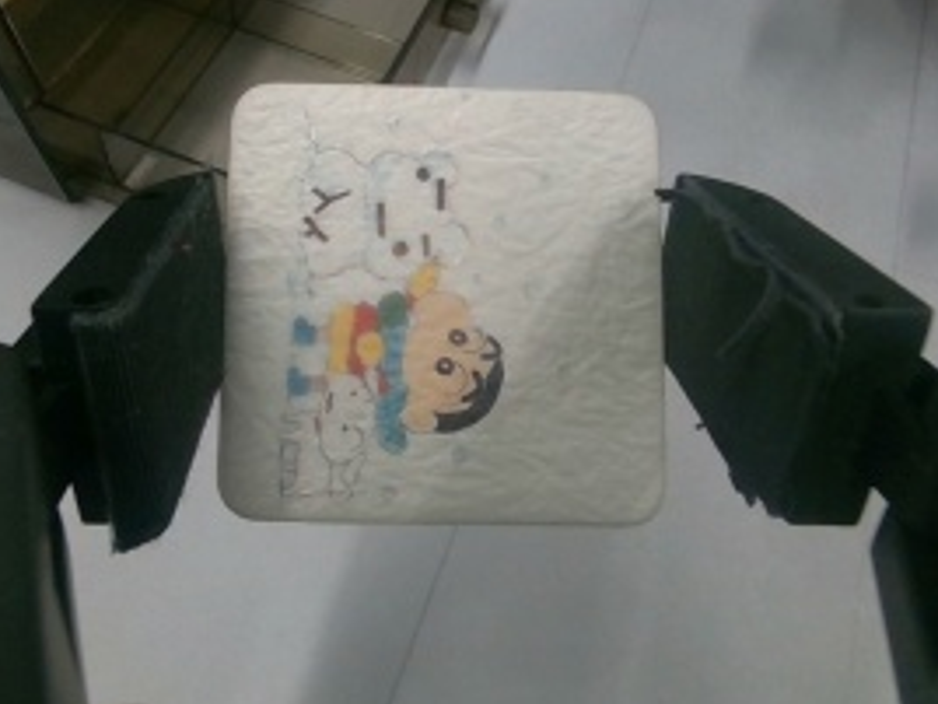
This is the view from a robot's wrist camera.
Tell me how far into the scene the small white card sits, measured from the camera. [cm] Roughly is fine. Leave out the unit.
10
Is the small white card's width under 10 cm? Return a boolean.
true
